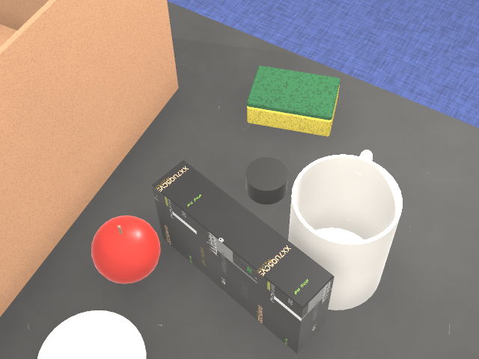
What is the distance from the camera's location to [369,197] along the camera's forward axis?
0.567 metres

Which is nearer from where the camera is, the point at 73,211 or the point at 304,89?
the point at 73,211

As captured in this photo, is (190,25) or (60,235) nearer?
(60,235)

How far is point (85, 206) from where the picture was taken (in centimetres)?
64.8

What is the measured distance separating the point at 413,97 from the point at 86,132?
5.080ft

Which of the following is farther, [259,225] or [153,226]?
[153,226]

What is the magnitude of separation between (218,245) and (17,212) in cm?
16.8

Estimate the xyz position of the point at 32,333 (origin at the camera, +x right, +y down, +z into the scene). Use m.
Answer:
(-0.178, 0.132, 0.571)

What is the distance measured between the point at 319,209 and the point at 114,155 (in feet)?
0.702

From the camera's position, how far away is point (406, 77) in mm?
2037

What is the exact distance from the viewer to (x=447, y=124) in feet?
2.306

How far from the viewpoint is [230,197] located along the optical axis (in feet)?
1.790

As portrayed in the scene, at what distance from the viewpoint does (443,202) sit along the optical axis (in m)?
0.644

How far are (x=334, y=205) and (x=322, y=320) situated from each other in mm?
103

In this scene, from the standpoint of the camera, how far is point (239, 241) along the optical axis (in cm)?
52.1

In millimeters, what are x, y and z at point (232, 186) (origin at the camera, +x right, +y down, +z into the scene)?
(-7, 7, 660)

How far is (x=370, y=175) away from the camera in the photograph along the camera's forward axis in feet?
1.788
